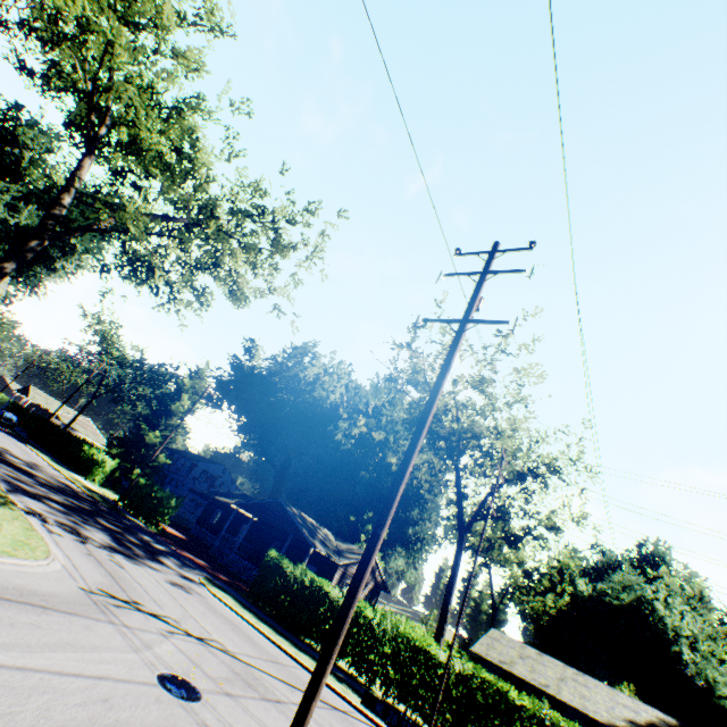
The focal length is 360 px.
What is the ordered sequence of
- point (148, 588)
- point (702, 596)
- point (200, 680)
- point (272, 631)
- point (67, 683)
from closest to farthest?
point (67, 683) → point (200, 680) → point (148, 588) → point (272, 631) → point (702, 596)

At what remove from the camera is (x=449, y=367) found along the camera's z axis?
768 centimetres

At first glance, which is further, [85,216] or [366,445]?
[366,445]

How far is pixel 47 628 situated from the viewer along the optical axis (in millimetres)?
7559

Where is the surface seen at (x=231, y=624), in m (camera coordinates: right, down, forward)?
(-5.52, 10.88, 15.16)

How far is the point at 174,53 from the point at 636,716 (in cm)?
4343

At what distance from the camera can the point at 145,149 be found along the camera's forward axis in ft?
57.2

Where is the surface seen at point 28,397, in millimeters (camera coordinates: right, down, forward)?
(-65112, 6522, 70750)

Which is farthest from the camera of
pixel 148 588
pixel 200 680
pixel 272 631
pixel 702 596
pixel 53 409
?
pixel 53 409

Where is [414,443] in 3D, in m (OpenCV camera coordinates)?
(0.94, 1.49, 6.79)

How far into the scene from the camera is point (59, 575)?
34.4 feet

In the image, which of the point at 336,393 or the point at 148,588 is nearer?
the point at 148,588

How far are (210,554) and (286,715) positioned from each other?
89.9ft

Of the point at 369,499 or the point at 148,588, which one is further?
the point at 369,499

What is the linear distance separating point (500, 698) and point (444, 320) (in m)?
15.8

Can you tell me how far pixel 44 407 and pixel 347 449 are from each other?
61.1 metres

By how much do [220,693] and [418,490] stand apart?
56433 millimetres

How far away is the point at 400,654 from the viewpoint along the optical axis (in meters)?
16.6

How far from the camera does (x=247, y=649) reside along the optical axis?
13.1 m

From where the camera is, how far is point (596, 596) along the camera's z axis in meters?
50.5

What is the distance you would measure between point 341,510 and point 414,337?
38.2 metres

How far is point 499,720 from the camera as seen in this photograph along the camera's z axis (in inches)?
598

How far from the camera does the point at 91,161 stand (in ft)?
49.3
